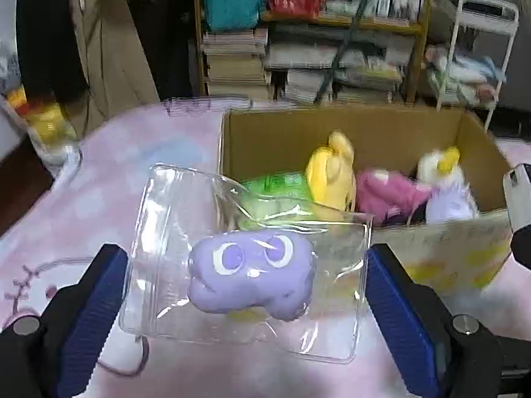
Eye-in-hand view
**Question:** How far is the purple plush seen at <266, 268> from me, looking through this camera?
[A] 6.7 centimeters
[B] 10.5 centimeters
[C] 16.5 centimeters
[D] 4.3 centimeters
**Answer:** B

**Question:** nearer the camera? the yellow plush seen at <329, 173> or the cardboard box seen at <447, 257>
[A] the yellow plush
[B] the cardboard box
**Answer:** B

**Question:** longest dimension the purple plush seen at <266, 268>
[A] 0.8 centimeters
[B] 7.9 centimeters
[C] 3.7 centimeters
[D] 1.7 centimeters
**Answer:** C

